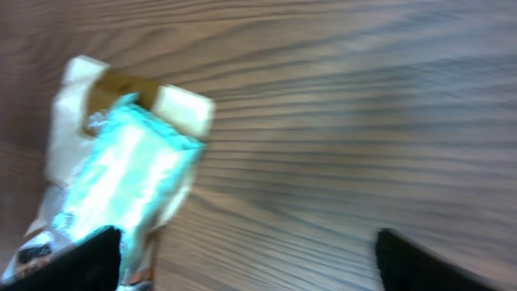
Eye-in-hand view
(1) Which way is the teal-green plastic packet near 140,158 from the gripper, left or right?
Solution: left
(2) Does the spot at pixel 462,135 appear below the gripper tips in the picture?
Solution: no
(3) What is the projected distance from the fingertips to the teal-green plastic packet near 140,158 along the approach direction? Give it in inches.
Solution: 3.3in
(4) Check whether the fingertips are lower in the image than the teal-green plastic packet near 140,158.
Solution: yes
